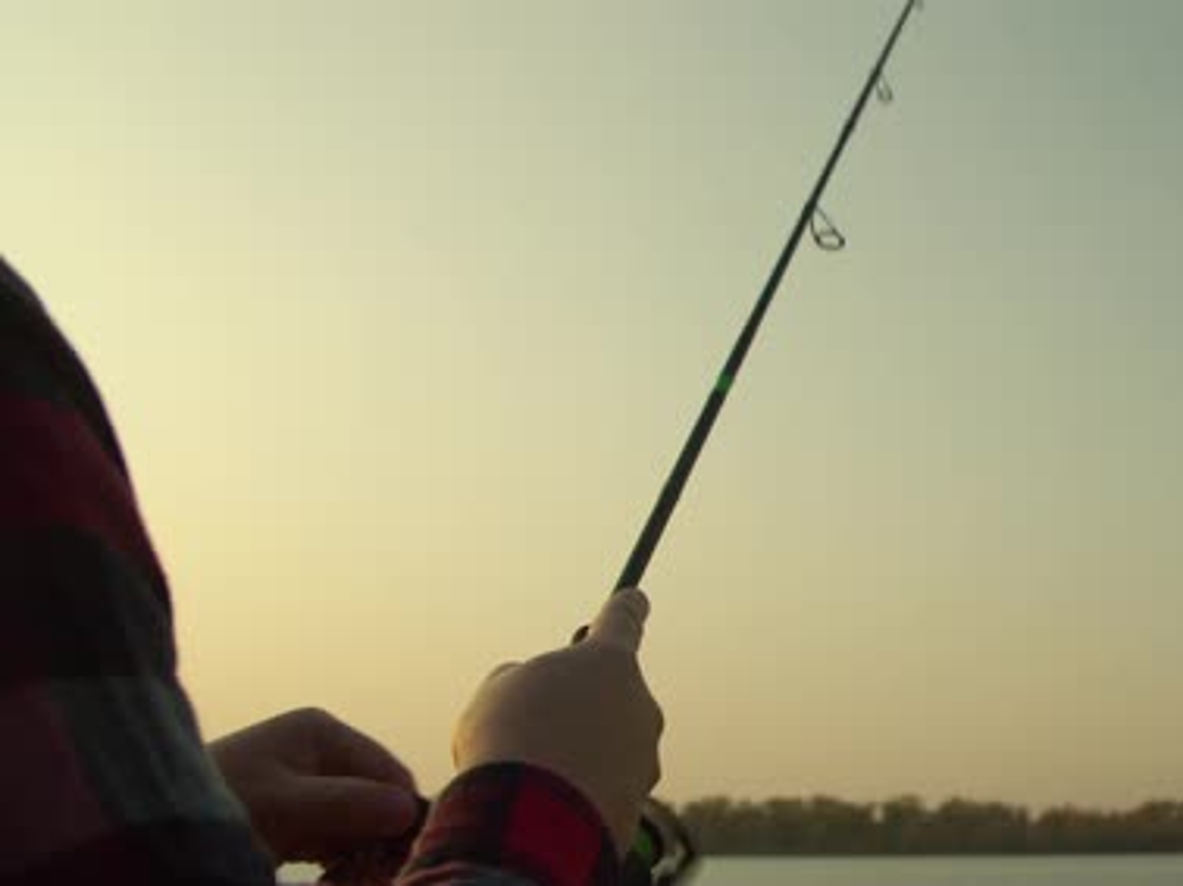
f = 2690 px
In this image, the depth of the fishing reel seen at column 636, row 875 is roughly 113 centimeters.
